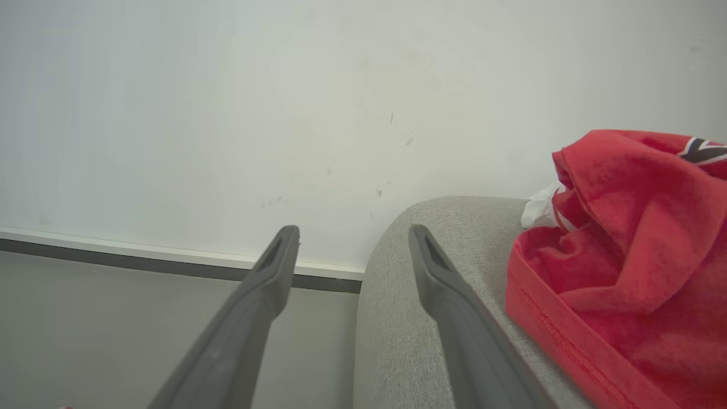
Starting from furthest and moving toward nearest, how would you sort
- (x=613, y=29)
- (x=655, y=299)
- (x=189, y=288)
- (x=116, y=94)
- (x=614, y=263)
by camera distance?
(x=189, y=288)
(x=116, y=94)
(x=613, y=29)
(x=614, y=263)
(x=655, y=299)

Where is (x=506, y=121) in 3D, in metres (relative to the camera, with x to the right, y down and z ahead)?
(0.211, -0.158, 0.406)

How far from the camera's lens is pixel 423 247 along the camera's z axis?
0.10 m

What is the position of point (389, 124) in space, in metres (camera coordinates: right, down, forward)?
(0.037, -0.155, 0.414)

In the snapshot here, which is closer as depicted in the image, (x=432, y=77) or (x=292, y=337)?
(x=432, y=77)

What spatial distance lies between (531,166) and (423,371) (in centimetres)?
40.3

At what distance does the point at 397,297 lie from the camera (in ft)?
0.79

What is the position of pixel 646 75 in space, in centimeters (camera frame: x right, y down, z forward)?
(39.6, -21.4, 36.2)

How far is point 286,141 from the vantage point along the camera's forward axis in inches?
16.93

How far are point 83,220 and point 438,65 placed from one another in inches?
27.43

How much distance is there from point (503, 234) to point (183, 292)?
0.59m

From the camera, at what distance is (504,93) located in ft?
1.27

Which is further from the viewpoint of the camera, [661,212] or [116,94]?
[116,94]

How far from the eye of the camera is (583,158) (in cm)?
15.3

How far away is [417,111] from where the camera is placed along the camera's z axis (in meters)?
0.40

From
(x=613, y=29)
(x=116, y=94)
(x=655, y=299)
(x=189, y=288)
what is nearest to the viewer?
(x=655, y=299)

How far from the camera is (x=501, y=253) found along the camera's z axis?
22.6cm

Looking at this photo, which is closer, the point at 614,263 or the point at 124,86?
the point at 614,263

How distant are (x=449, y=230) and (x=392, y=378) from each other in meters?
0.14

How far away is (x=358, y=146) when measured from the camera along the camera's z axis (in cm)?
43.2

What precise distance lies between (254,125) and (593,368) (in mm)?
460

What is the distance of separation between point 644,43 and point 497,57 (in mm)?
198

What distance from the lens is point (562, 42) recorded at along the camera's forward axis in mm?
350
